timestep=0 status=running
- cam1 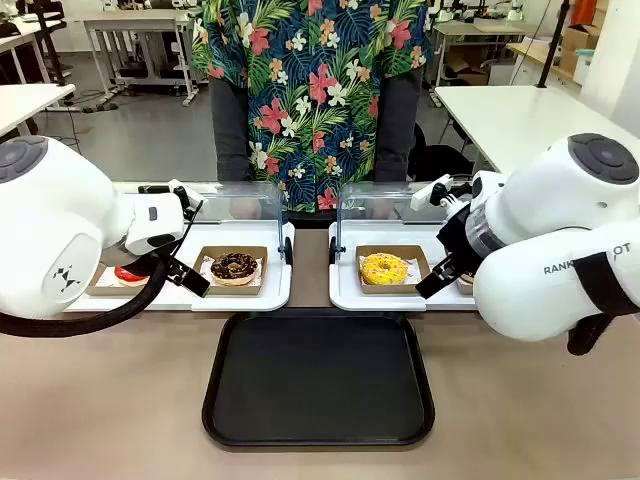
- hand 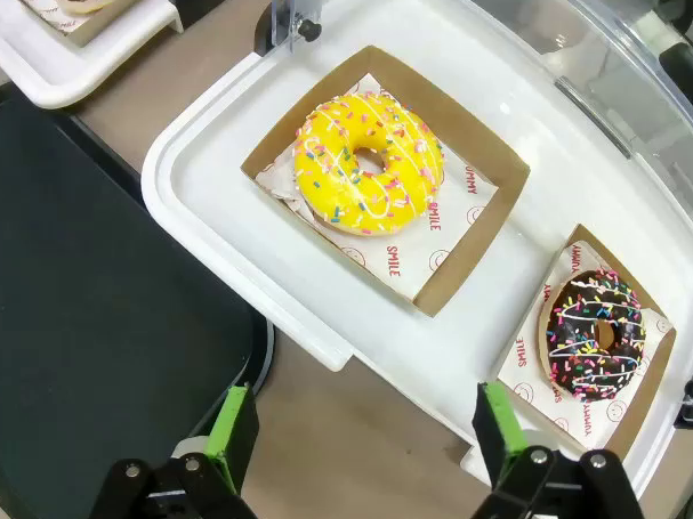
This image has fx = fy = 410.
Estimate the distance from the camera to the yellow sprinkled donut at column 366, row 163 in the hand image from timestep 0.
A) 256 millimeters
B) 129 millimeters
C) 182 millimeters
A
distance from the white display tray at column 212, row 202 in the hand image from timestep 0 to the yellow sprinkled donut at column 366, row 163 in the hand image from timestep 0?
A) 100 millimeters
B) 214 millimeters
A
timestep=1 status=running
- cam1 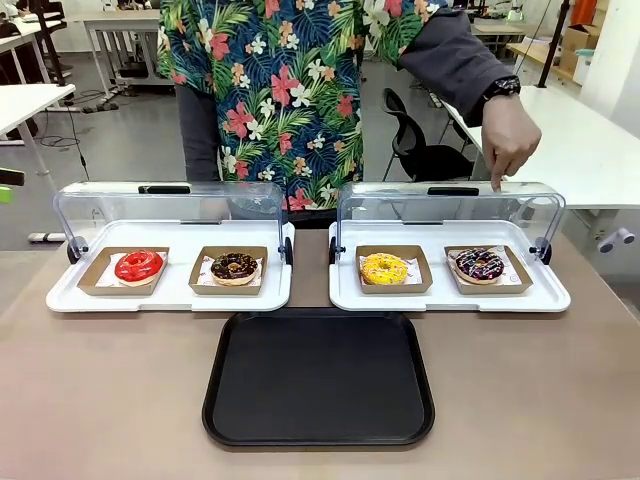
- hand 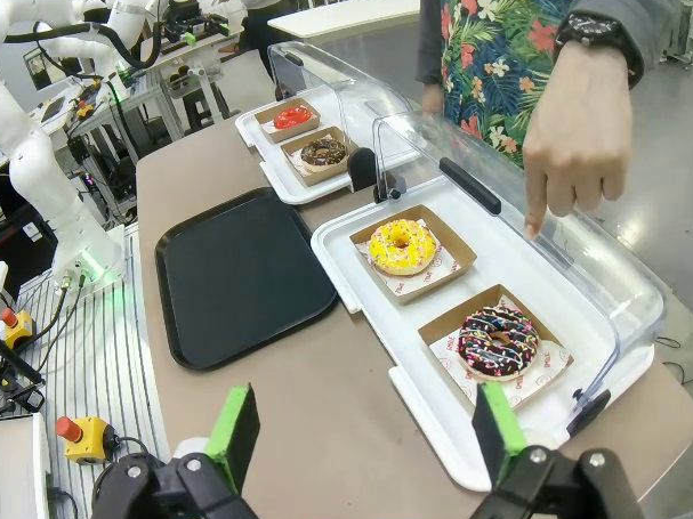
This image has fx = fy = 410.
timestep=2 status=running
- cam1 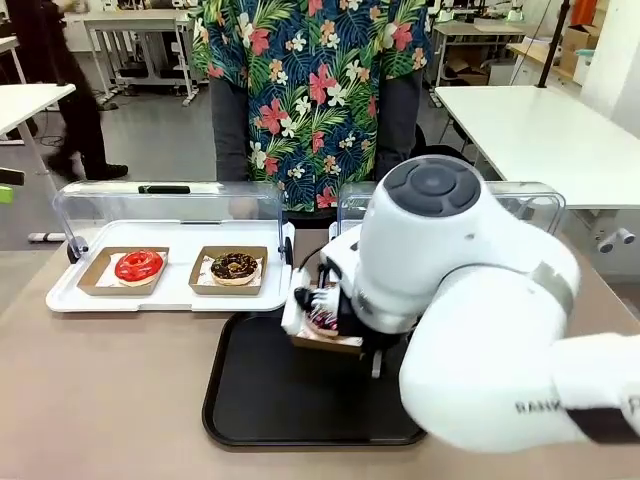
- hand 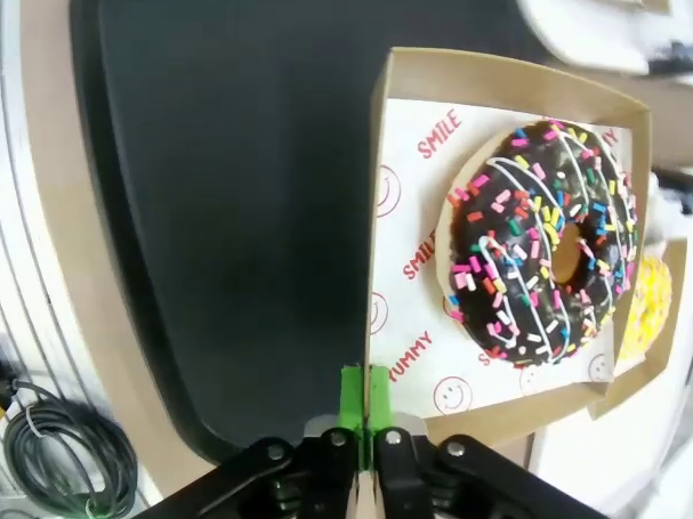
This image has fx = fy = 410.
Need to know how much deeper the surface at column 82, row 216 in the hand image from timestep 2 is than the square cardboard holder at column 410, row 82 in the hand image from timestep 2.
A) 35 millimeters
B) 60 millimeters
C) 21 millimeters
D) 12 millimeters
B
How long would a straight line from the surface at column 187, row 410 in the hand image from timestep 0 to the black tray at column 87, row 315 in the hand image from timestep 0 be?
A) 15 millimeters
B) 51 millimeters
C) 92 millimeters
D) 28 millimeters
C
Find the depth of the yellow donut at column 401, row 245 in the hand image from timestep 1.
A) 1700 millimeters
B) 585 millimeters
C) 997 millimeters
B
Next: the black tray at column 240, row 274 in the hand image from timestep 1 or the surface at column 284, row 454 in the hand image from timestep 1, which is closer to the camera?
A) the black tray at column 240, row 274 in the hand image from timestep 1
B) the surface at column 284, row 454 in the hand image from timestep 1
B
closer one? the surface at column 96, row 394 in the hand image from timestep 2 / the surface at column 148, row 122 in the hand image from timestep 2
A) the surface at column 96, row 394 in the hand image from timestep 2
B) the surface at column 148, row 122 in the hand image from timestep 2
B
